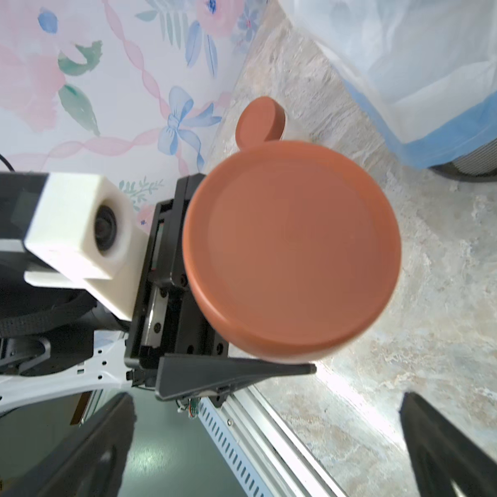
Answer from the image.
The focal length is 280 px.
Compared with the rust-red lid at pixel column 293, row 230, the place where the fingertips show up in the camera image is lower.
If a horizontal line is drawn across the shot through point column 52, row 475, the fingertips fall above it.
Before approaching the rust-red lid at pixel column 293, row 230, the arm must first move 0.7 centimetres to the right and 5.0 centimetres up.
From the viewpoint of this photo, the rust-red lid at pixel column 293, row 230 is 9.6 centimetres away.
